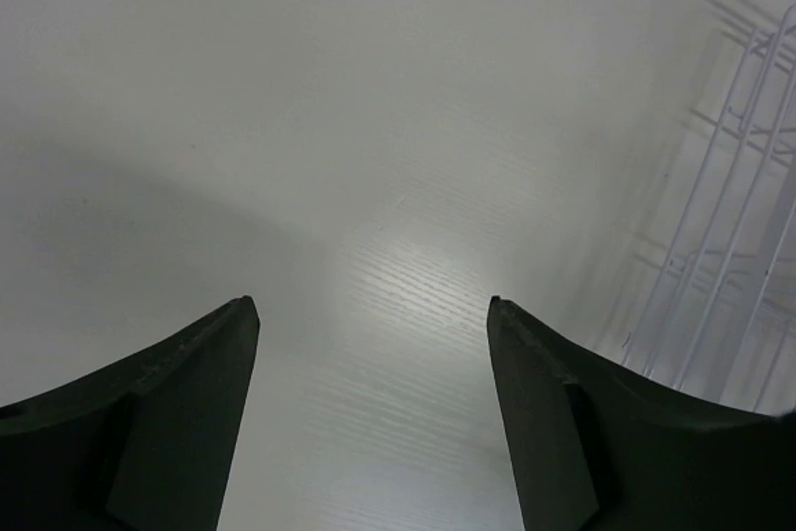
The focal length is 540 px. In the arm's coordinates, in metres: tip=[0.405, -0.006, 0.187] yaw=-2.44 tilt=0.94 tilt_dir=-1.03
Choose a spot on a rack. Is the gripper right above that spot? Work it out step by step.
Rack: at (763, 188)
Spot straight below the gripper: (318, 291)
Error right in the image: about 0.313 m
Error up in the image: about 0.068 m
Image right, in the arm's axes = (cos(yaw), sin(yaw)) = (cos(-2.44), sin(-2.44)) = (-0.764, -0.645)
Image up, in the arm's axes = (-sin(yaw), cos(yaw)) = (0.645, -0.764)
Move = error right * image right + error up * image up = 0.313 * (-0.764, -0.645) + 0.068 * (0.645, -0.764) = (-0.195, -0.254) m
New position = tip + move = (0.405, -0.006) + (-0.195, -0.254) = (0.210, -0.260) m
Distance to move = sqrt((-0.195)^2 + (-0.254)^2) = 0.320 m
Lined up (within 0.02 m)? 0.320 >= 0.02, so no
